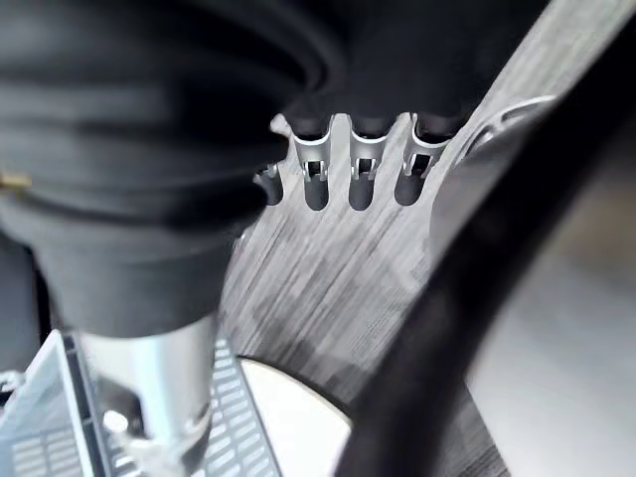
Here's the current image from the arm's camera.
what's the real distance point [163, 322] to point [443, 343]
~8.6 centimeters.

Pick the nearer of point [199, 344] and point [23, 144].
Point [23, 144].

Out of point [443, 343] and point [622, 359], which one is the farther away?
Point [622, 359].

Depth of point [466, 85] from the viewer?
~7.9 centimeters.

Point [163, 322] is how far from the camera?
~7.4 centimeters.

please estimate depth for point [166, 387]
~8.6 centimeters.

